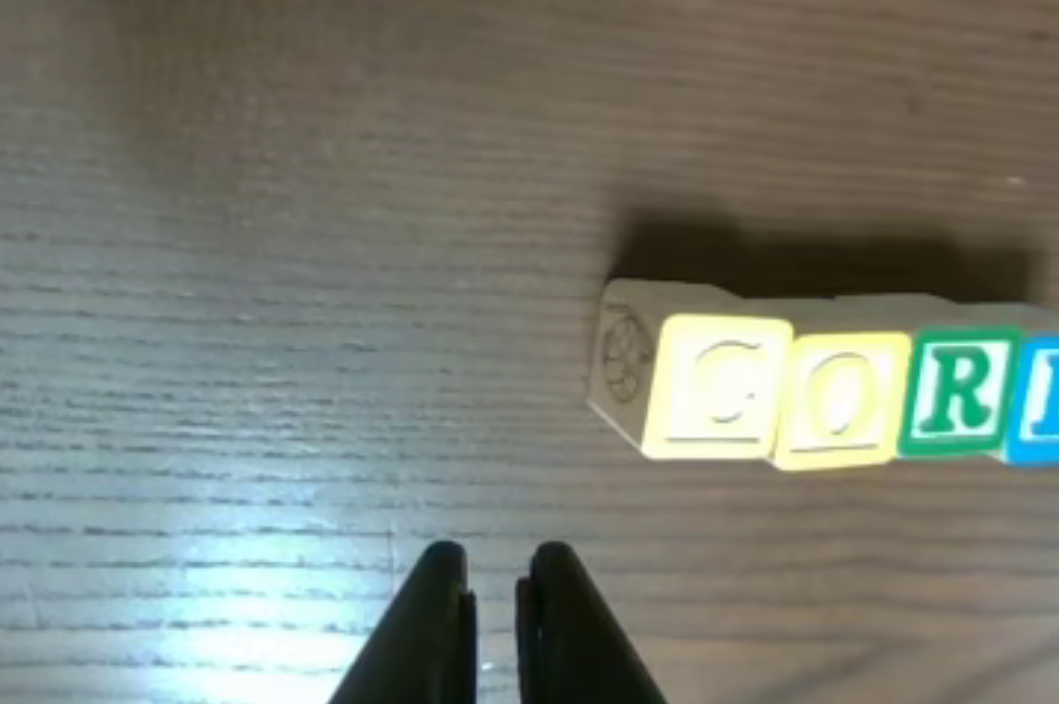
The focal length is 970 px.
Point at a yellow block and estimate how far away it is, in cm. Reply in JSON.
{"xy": [847, 368], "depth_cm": 20.2}
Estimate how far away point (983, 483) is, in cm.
25.9
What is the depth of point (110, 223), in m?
0.184
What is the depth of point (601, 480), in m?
0.225
